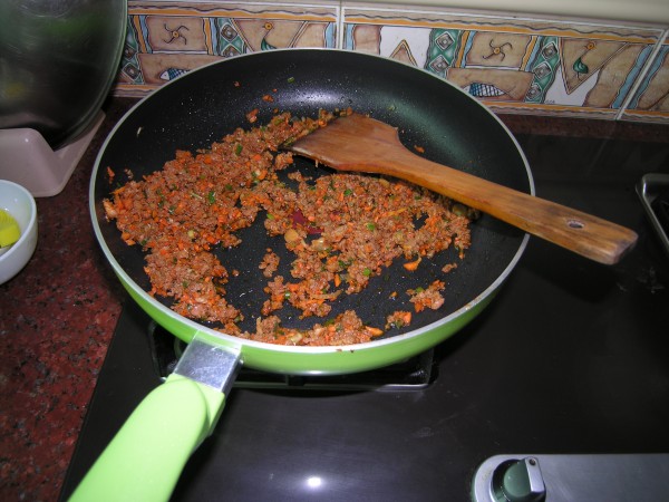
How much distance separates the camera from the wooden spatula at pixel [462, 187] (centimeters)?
46.8 cm

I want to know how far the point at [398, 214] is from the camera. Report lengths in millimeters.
533 mm

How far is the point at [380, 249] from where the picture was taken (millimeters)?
514 mm

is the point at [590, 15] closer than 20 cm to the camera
no

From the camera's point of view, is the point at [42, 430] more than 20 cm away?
yes

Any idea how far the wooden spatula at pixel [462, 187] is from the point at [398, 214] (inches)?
3.0 in

